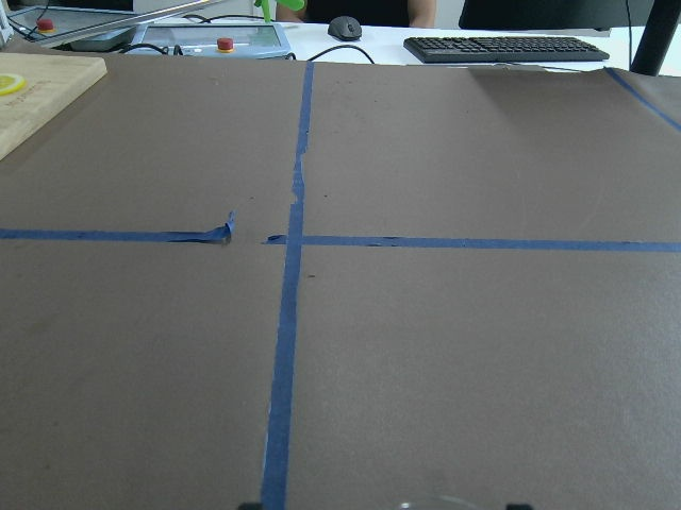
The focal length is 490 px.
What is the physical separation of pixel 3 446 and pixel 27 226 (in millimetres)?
170

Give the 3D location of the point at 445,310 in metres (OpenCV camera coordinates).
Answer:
(0.059, 0.033, 0.279)

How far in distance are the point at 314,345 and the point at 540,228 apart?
0.643 ft

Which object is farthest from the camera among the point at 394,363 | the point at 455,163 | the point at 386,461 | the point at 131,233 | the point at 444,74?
the point at 444,74

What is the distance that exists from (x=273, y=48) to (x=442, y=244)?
2.452ft

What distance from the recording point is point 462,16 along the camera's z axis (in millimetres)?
693

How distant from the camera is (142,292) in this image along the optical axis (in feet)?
0.912

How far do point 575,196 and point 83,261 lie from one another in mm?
360

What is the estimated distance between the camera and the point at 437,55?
102.1 cm

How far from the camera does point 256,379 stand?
0.234 meters

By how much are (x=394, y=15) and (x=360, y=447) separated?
1.516 metres

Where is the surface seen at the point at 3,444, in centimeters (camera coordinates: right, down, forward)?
(-13.9, 7.9, 20.1)

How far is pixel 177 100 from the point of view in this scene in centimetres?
51.3

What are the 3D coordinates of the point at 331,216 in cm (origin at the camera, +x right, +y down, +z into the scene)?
(-0.7, -2.7, 35.2)

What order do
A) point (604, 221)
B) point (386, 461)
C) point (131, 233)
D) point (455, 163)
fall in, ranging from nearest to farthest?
1. point (386, 461)
2. point (131, 233)
3. point (604, 221)
4. point (455, 163)

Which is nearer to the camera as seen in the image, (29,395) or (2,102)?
(29,395)

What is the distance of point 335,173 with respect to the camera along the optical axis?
40.4 centimetres

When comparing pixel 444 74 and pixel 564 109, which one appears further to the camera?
pixel 444 74

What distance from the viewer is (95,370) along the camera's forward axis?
234 mm

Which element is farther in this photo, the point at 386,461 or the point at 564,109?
the point at 564,109

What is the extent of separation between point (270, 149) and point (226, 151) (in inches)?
1.51

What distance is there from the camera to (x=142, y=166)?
396 mm

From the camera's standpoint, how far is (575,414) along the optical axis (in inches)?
8.98
